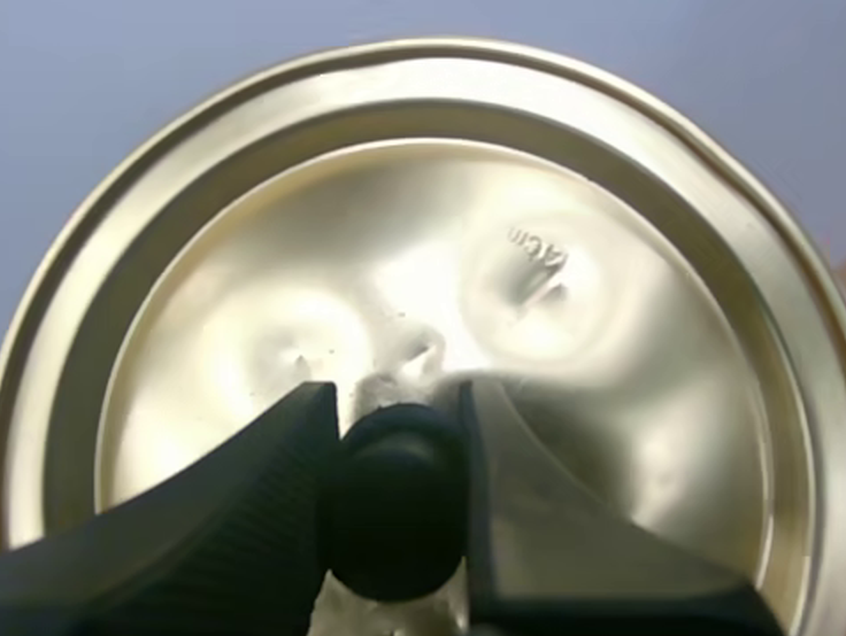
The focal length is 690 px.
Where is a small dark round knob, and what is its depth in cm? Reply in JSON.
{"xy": [393, 500], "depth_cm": 11.1}
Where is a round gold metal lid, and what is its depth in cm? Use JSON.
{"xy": [400, 218], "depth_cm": 14.5}
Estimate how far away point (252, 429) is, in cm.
10.4
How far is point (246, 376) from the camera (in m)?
0.144
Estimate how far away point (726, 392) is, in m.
0.139
